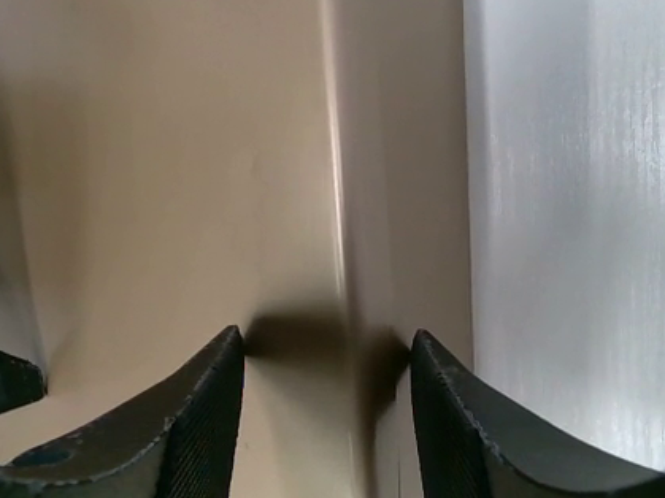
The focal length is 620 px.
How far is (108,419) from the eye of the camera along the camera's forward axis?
0.307ft

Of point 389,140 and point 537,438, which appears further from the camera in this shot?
point 389,140

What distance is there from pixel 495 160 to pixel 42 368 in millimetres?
155

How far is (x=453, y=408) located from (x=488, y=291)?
0.08m

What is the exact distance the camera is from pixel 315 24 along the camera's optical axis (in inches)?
4.86

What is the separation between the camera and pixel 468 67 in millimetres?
171

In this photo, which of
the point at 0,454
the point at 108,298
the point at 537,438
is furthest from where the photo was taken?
the point at 0,454

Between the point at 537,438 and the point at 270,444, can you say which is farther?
the point at 270,444

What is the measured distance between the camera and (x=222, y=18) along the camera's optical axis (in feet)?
0.44

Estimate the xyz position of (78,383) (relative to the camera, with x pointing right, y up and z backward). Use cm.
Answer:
(-7.8, -4.1, -19.0)

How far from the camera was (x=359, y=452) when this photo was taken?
13.5 centimetres

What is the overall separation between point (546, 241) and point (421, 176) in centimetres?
4.3

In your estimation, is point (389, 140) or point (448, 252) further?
point (448, 252)

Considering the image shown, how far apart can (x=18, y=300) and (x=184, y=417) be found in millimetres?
134

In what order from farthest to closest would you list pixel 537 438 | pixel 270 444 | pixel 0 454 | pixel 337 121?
pixel 0 454 → pixel 270 444 → pixel 337 121 → pixel 537 438

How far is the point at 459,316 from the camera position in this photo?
0.17 meters

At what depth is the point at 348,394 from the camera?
0.13 metres

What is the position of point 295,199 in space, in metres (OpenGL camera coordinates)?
(-0.008, 0.011, -0.133)

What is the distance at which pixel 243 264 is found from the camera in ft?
0.47

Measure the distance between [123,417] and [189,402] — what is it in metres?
0.01

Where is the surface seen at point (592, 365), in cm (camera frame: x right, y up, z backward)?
(7.0, -3.1, -16.5)

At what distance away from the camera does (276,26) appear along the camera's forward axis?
12.7cm

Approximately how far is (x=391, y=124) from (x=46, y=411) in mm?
148
